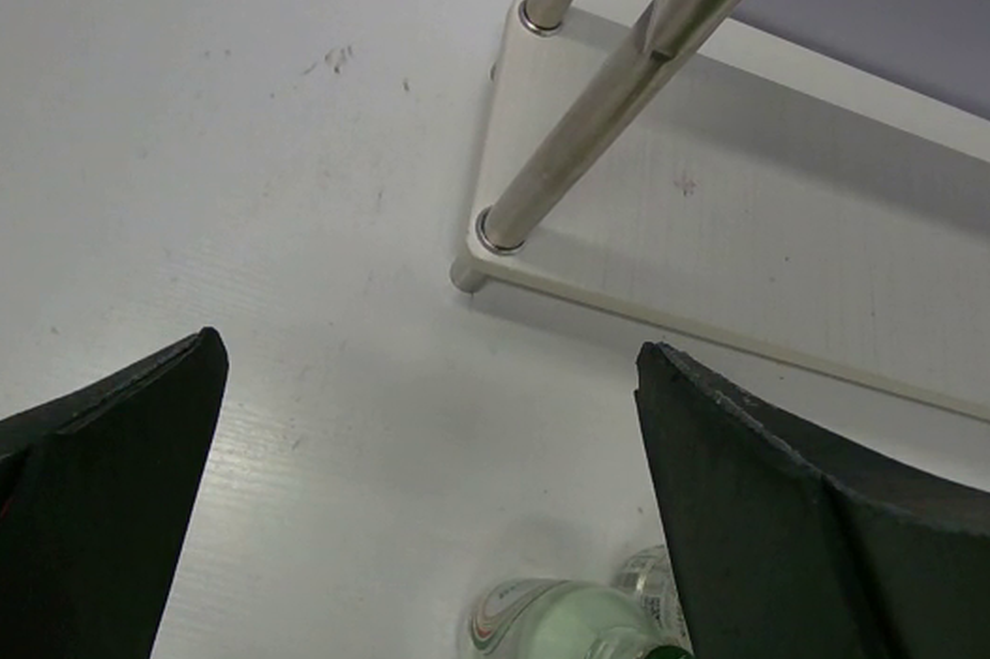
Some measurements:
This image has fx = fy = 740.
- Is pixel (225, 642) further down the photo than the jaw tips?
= yes
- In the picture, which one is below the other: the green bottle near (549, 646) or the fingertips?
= the green bottle near (549, 646)
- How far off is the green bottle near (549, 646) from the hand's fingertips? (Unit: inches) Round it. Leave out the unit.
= 8
